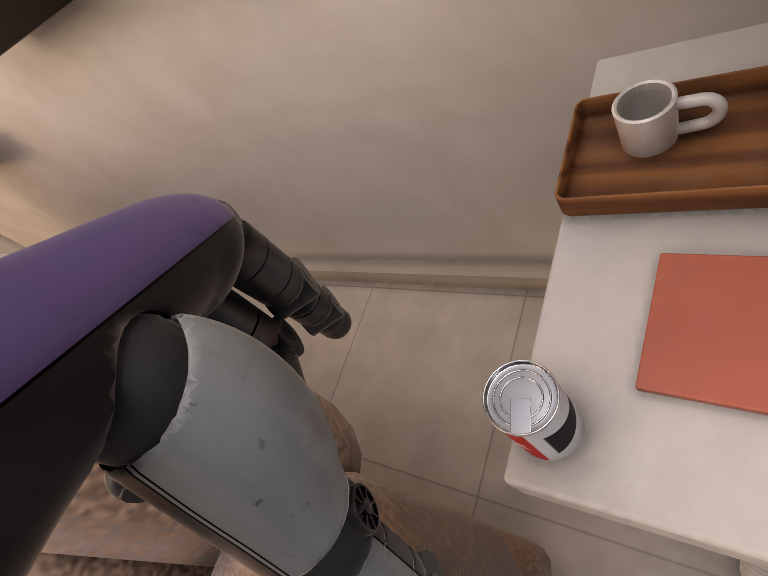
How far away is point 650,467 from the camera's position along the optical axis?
0.340 meters

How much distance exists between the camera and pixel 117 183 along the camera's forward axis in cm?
196.1

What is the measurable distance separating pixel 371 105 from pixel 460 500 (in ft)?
3.359

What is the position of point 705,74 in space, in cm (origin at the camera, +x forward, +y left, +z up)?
(47.3, -31.5, 20.9)

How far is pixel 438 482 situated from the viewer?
4.413 feet

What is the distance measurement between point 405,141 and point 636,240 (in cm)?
80.0

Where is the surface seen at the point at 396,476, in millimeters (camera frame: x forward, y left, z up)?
(1419, -37, -554)

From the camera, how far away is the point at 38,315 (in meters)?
0.097

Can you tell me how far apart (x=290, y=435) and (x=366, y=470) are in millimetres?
1443

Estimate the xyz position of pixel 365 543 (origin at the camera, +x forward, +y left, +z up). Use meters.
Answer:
(0.157, 0.006, -0.083)

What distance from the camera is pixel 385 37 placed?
35.39 inches

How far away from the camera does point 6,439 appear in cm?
8.1

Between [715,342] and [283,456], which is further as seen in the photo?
[715,342]

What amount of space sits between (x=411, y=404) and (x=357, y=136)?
81.9cm

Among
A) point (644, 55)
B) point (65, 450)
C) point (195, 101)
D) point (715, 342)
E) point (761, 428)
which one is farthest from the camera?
point (195, 101)

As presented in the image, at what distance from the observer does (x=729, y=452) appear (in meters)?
0.321

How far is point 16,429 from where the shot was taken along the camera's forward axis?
83mm

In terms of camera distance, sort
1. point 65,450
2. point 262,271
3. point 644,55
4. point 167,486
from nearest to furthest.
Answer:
point 65,450 → point 167,486 → point 262,271 → point 644,55

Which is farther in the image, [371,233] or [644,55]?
[371,233]

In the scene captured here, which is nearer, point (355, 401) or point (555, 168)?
point (555, 168)

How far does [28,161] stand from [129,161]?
2.268ft

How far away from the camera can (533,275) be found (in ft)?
4.646

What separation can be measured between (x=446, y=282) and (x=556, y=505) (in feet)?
2.456
